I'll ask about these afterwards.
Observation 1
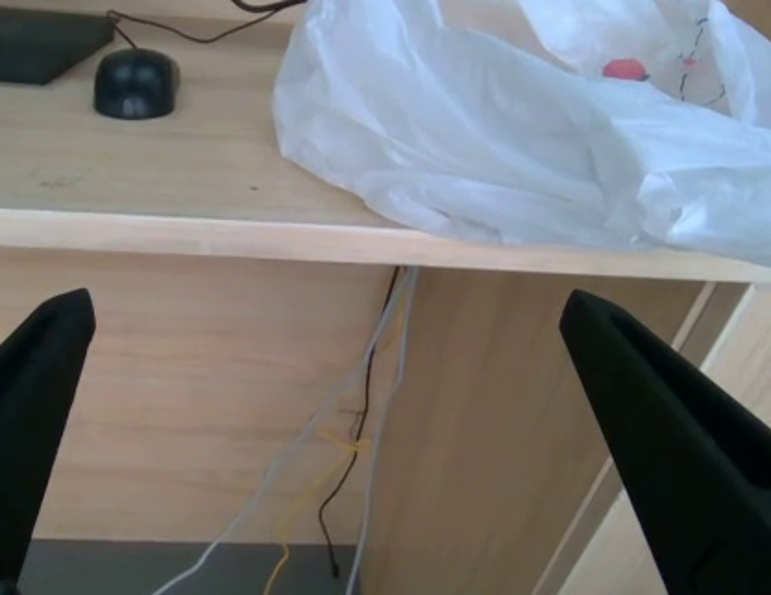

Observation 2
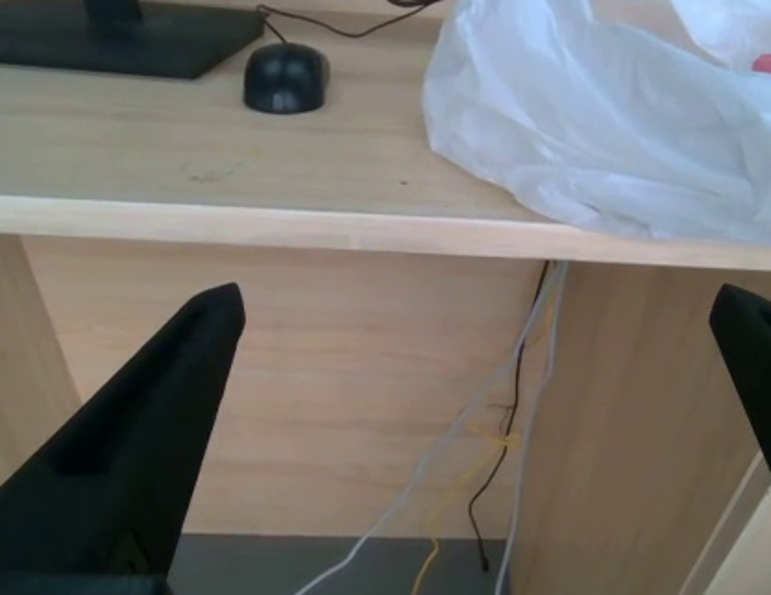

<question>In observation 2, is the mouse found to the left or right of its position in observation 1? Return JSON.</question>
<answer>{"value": "right"}</answer>
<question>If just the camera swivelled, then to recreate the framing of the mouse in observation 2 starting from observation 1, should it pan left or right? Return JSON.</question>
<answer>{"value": "left"}</answer>
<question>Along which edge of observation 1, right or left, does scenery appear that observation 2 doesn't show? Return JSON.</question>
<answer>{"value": "right"}</answer>
